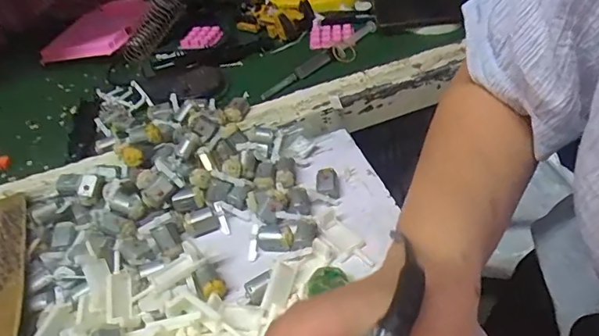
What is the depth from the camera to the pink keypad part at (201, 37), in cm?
68.0
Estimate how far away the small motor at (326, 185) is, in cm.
42.7
